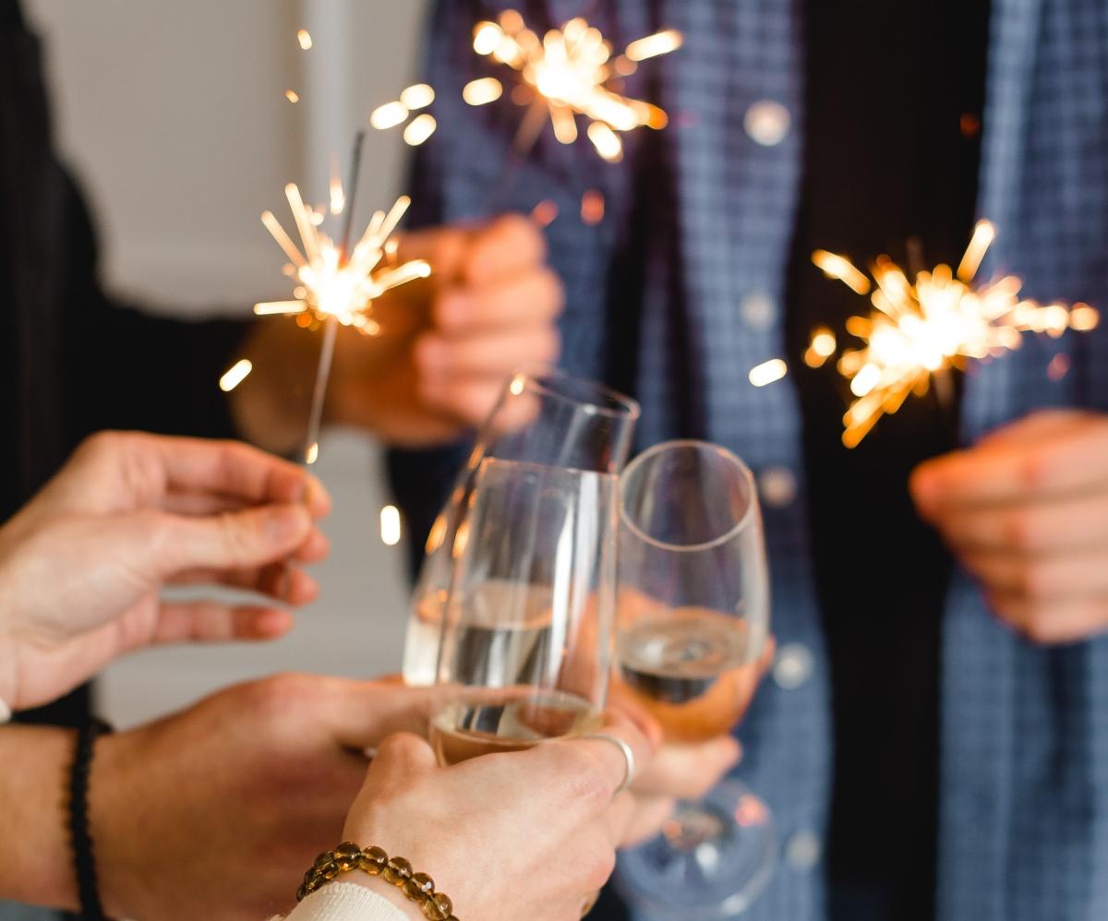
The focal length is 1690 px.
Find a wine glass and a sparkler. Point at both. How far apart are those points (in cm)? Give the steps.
Wine glass: at (527, 610), depth ~ 67.7 cm
Sparkler: at (338, 279), depth ~ 76.6 cm
Offset across the image ~ 16.7 cm
Depth offset = 76.6 - 67.7 = 8.9 cm
Total distance = sqrt(offset across the image**2 + depth offset**2) = sqrt(16.7**2 + 8.9**2) = 18.9 cm
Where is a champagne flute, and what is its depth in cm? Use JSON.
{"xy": [523, 437], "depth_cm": 75.5}
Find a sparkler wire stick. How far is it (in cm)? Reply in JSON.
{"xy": [332, 320], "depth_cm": 75.8}
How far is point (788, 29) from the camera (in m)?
0.969
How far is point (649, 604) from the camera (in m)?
0.769
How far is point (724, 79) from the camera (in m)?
0.980
